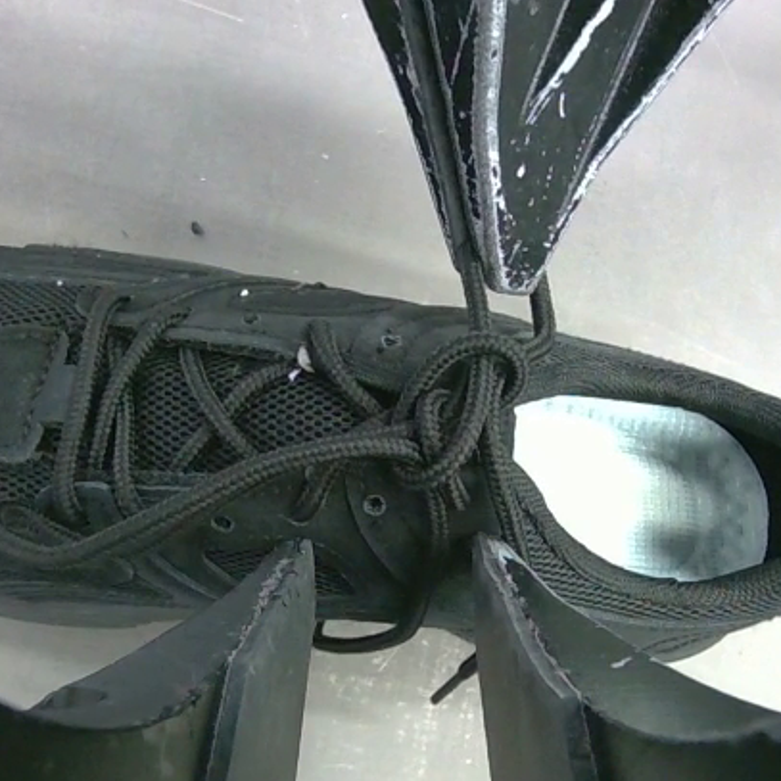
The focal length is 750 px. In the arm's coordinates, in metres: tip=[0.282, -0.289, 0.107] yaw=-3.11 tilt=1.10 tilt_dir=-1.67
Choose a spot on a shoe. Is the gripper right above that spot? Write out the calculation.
Shoe: pixel (41, 434)
Spot straight below the gripper: (390, 556)
Gap right in the picture ≈ -0.069 m
Gap up in the picture ≈ 0.024 m
Picture right, in the arm's axes = (cos(yaw), sin(yaw)) = (cos(-3.11), sin(-3.11)) = (-1.000, -0.032)
Picture up, in the arm's axes = (-sin(yaw), cos(yaw)) = (0.032, -1.000)
Move = gap right · picture right + gap up · picture up = -0.069 · (-1.000, -0.032) + 0.024 · (0.032, -1.000) = (0.070, -0.022) m
New position = tip + move = (0.282, -0.289) + (0.070, -0.022) = (0.352, -0.311) m
Distance to move = √(0.070² + (-0.022)²) = 0.073 m
Lined up (within 0.02 m)? 0.073 ≥ 0.02, so no
